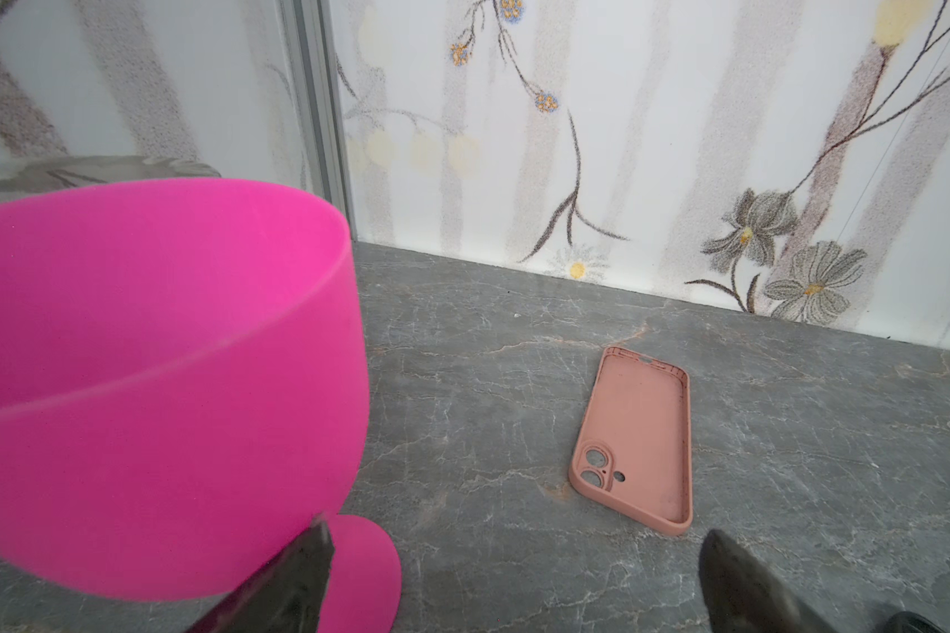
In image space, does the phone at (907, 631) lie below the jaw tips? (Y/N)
Y.
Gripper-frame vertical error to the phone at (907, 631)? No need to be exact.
The up/down offset of the phone at (907, 631) from the tool axis, in the gripper's own frame, is 5 inches down.
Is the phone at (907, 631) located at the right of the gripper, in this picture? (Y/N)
Y
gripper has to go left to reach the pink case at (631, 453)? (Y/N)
N
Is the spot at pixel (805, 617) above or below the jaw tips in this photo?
In the photo, the spot at pixel (805, 617) is below the jaw tips.
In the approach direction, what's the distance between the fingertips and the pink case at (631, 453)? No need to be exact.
Projected onto the approach axis, the distance from the fingertips to the pink case at (631, 453) comes to 5 inches.
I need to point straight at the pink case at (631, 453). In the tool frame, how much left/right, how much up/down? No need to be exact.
To center the pink case at (631, 453) on the tool axis, the gripper moves 3 inches to the right and 4 inches down.
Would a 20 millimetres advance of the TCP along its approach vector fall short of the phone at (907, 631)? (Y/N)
Y
